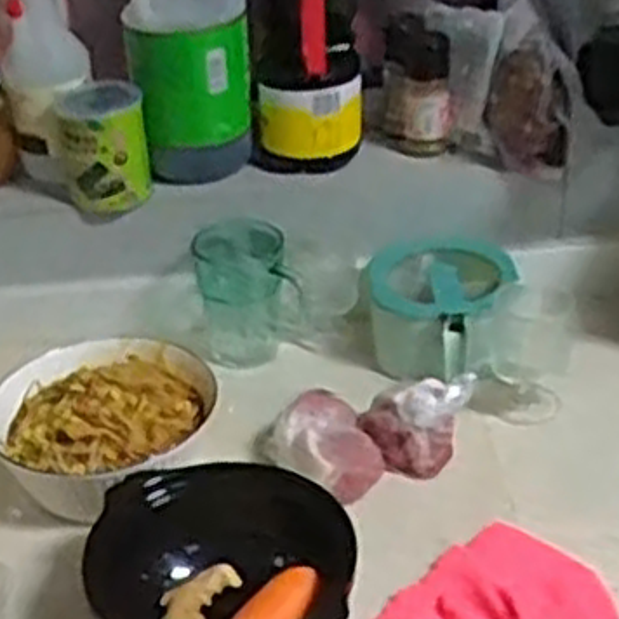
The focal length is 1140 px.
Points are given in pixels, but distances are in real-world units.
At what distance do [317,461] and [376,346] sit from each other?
6.02 inches

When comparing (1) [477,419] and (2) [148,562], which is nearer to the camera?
(2) [148,562]

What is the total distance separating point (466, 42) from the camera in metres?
1.08

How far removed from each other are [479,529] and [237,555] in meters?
0.19

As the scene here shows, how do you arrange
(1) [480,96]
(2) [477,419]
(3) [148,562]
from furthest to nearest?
(1) [480,96]
(2) [477,419]
(3) [148,562]

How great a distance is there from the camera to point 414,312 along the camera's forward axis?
101.8 centimetres

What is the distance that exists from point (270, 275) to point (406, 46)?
24.5cm

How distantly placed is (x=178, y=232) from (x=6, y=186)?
0.577 ft

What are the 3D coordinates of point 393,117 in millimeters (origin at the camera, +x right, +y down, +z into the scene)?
(79, -181, 1120)

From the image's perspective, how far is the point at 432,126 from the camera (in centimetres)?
111.0

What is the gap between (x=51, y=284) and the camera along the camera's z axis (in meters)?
1.11

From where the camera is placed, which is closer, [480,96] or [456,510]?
[456,510]

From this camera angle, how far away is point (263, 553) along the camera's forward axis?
82.0cm

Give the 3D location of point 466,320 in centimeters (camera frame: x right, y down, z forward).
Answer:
(13.3, 1.1, 99.4)

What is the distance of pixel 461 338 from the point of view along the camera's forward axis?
100.7 centimetres

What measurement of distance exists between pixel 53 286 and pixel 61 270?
0.02 meters

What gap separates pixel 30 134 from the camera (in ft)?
3.59

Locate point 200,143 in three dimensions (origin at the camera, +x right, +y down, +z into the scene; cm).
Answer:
(-10.2, -15.4, 107.7)

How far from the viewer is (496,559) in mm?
843

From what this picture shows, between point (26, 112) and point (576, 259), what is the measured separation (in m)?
0.54

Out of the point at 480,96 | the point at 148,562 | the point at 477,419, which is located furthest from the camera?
the point at 480,96

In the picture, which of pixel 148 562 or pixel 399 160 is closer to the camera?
pixel 148 562

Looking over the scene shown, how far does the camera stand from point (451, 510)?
894mm
